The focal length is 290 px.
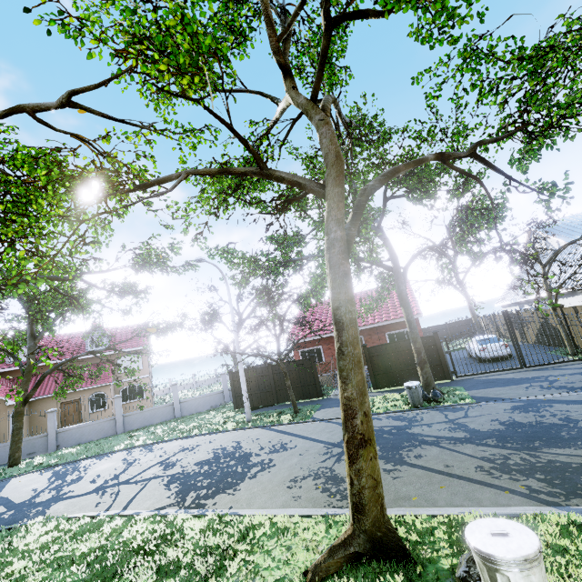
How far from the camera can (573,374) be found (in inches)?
468

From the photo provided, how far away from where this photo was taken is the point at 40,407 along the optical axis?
80.9ft

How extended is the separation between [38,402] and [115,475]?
20135 mm

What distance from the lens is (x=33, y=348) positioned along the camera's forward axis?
17.2 metres

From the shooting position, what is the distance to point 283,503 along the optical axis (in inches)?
263

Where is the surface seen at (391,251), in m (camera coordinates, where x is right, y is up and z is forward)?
(5.10, 2.01, 14.76)

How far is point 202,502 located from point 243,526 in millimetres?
2252

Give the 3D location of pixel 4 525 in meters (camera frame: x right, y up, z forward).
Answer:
(-8.56, -6.98, 8.68)

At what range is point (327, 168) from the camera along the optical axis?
5938mm

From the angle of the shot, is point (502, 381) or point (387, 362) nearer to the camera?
point (502, 381)

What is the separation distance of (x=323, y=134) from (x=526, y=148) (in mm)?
6989

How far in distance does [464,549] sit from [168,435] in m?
15.7

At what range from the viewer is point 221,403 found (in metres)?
22.8

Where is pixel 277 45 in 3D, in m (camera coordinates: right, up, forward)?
(-0.33, 6.10, 7.24)

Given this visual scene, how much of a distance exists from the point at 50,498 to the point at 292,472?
881 centimetres

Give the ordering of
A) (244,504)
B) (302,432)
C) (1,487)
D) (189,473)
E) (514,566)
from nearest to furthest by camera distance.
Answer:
(514,566)
(244,504)
(189,473)
(302,432)
(1,487)

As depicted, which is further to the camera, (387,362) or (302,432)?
(387,362)

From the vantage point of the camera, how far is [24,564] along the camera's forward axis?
6172mm

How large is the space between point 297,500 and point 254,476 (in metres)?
2.28

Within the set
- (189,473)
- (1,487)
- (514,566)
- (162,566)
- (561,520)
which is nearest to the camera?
(514,566)

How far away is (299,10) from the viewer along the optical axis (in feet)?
22.2

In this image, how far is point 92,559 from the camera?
19.1 feet

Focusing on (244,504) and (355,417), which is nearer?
(355,417)
